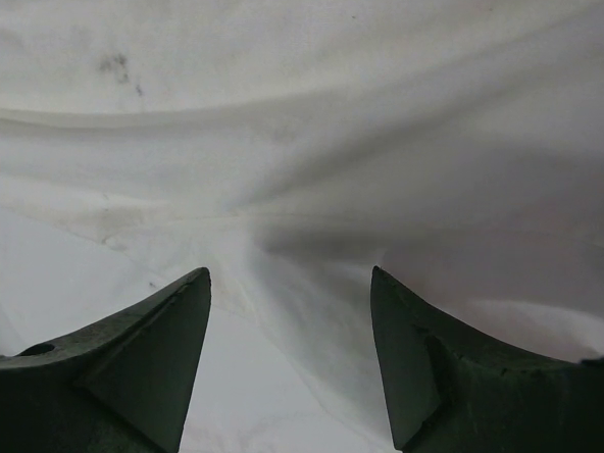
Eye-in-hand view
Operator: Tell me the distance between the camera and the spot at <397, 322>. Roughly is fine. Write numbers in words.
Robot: ten centimetres
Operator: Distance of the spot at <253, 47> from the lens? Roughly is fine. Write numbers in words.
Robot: fourteen centimetres
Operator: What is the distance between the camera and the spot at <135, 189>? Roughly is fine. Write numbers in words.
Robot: twenty centimetres
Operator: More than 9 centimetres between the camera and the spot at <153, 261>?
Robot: yes
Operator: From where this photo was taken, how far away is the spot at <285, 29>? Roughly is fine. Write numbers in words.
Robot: thirteen centimetres
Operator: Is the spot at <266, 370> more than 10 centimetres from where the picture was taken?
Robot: yes
